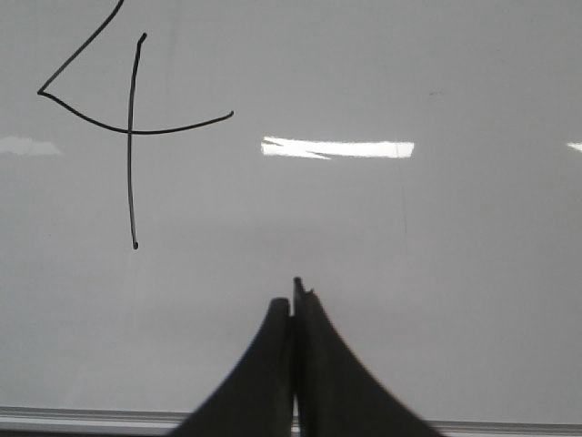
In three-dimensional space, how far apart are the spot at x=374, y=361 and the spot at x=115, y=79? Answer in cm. ~32.2 cm
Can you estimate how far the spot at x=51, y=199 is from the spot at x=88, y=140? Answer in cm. Roughly 5.8 cm.
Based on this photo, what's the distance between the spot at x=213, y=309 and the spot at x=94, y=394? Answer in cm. Approximately 11.3 cm.
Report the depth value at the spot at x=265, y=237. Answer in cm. I'd say 37.6 cm.
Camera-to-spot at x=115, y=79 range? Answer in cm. That's 39.4 cm.
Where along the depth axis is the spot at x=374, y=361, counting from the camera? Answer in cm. Depth: 35.4 cm.
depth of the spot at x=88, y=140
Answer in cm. It's 38.4 cm away.
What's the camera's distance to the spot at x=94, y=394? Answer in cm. Estimated at 35.7 cm.
